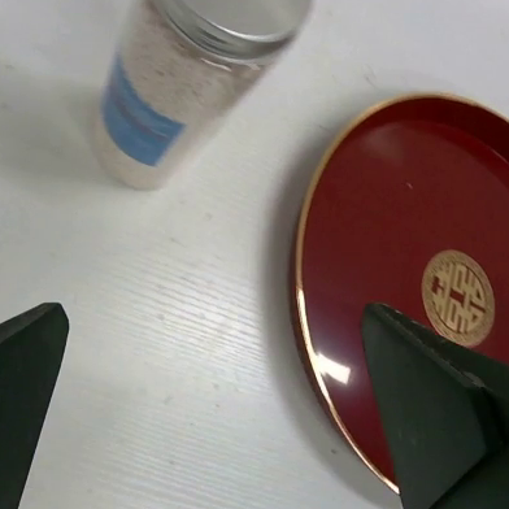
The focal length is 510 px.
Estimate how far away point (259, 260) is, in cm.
31.7
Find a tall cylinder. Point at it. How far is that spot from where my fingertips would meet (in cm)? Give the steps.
Where the fingertips would meet: pixel (211, 315), depth ≈ 14.9 cm
Tall cylinder: pixel (192, 70), depth ≈ 18.1 cm
Forward = object depth − fingertip depth = 18.1 − 14.9 = 3.2 cm
Right of the fingertips ≈ -0.8 cm
Down from the fingertips ≈ -8.4 cm
Straight-line distance = √(forward² + right² + down²) = √(3.2² + (-0.8)² + (-8.4)²) = 9.0 cm
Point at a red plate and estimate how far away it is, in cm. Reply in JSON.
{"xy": [394, 199], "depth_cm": 36.7}
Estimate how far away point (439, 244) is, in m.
0.375
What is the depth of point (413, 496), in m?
0.110
